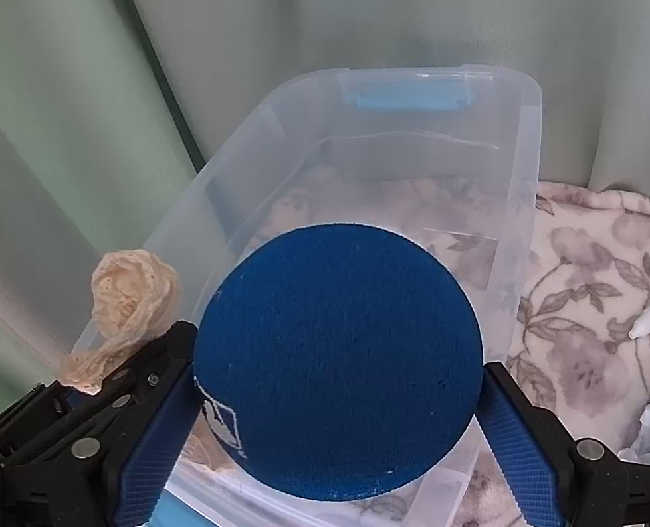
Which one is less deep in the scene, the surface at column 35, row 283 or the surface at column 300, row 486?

surface at column 300, row 486

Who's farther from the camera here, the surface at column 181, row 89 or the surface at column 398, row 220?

surface at column 398, row 220

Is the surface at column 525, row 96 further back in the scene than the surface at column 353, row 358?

Yes

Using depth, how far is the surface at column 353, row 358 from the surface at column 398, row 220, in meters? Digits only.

0.324

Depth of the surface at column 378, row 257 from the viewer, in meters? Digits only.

0.101

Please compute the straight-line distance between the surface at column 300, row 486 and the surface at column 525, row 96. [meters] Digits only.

0.243

